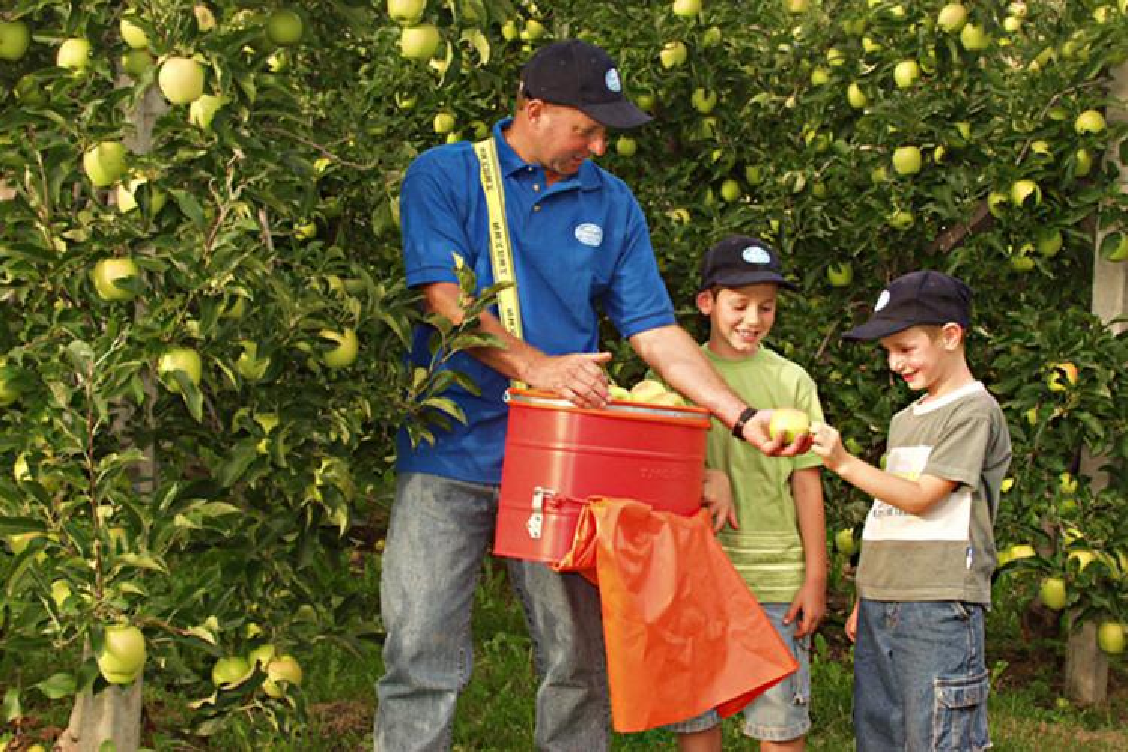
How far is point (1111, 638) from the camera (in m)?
4.168
